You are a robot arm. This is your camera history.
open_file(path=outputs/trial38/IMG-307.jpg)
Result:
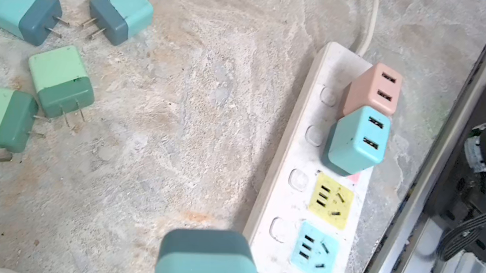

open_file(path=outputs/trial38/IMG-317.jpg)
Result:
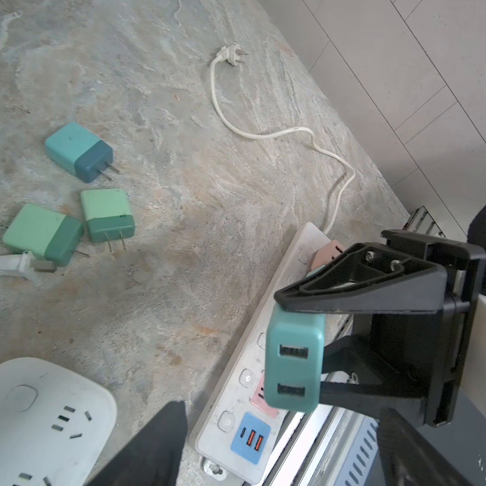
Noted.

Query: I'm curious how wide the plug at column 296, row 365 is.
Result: roughly 2.6 centimetres
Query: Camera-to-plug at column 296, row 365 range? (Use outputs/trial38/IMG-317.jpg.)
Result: About 12.1 centimetres from the camera.
